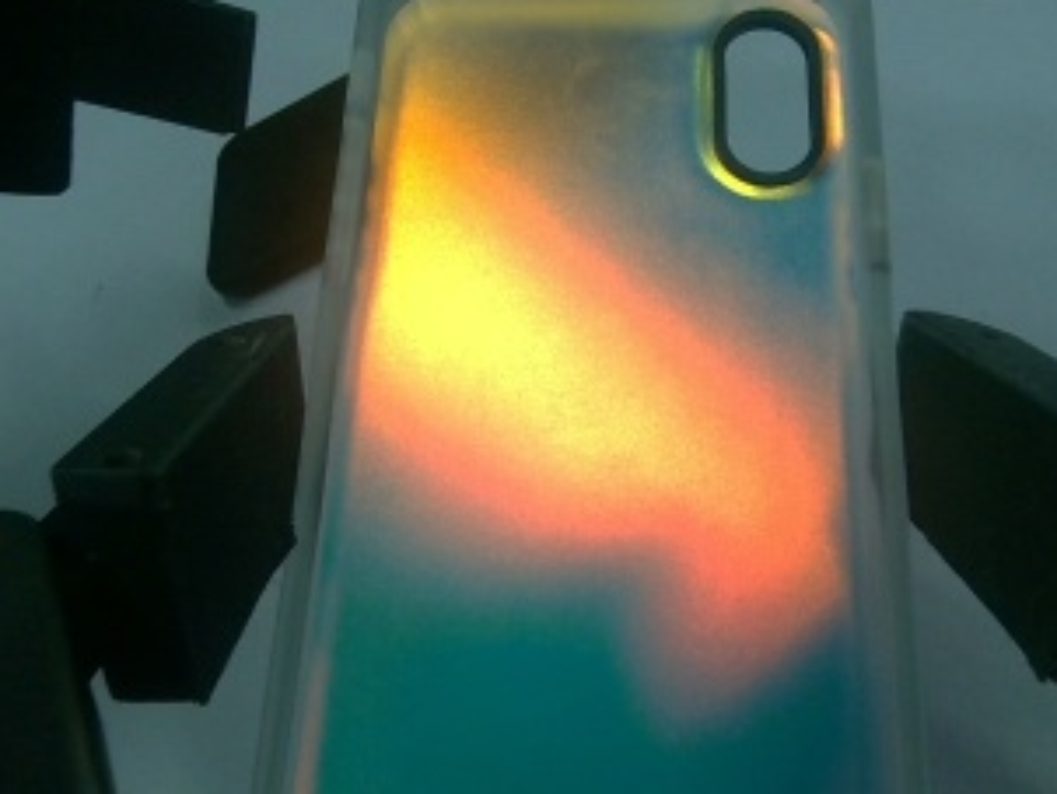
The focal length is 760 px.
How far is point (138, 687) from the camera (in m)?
0.071
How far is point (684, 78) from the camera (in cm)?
9.8
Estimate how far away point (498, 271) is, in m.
0.090
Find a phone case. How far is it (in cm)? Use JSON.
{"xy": [589, 610], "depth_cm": 7.8}
